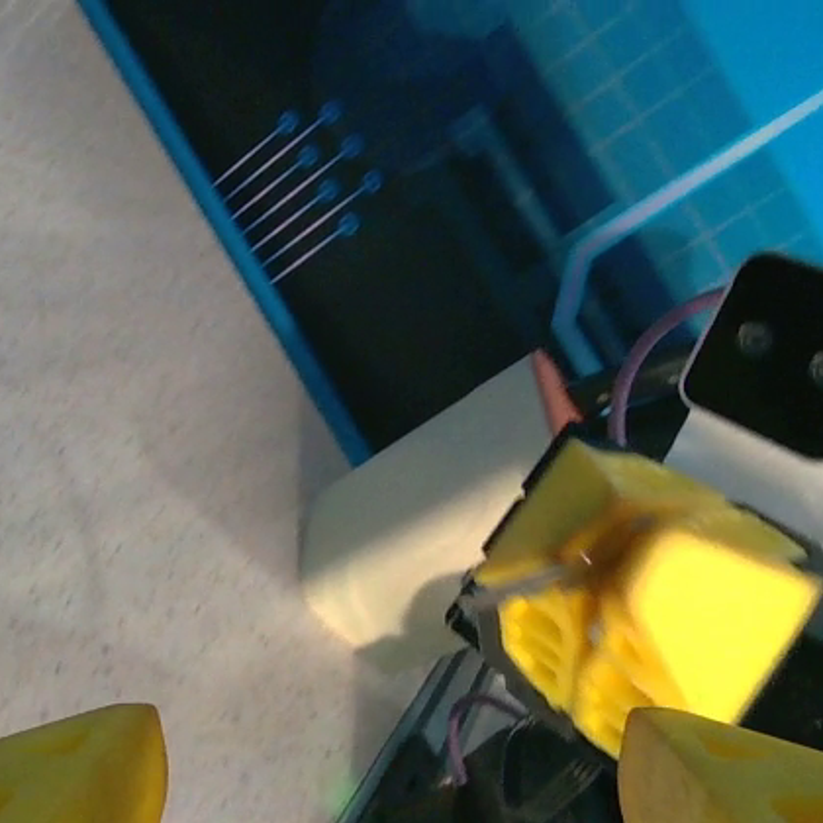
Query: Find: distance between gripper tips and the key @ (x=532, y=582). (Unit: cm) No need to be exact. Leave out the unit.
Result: 4
